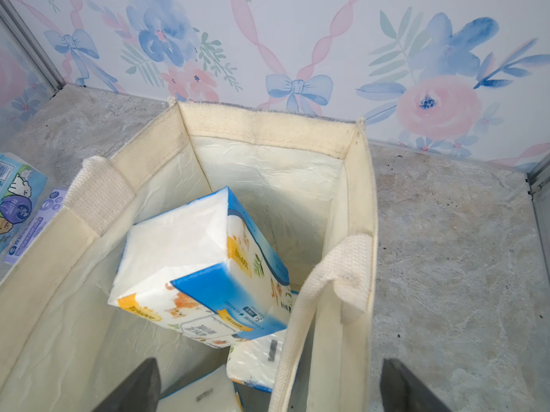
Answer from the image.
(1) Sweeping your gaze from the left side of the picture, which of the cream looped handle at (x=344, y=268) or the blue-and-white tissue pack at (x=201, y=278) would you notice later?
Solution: The cream looped handle
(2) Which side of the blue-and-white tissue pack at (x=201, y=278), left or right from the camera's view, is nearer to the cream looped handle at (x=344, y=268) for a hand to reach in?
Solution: Right
